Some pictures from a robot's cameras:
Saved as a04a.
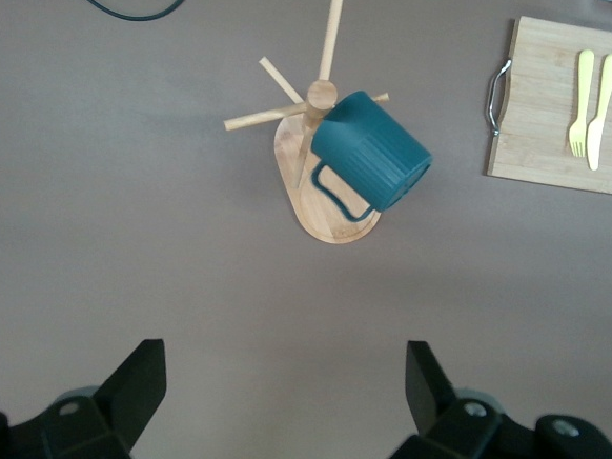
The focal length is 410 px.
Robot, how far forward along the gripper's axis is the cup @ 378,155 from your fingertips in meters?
0.220 m
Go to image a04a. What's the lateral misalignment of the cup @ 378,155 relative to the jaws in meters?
right 0.071 m
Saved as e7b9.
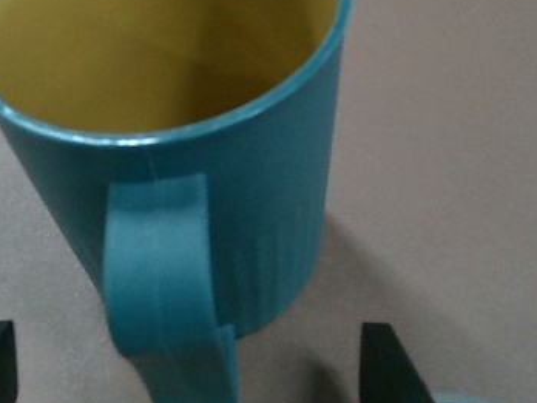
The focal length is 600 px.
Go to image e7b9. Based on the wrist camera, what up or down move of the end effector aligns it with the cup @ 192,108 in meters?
up 0.067 m
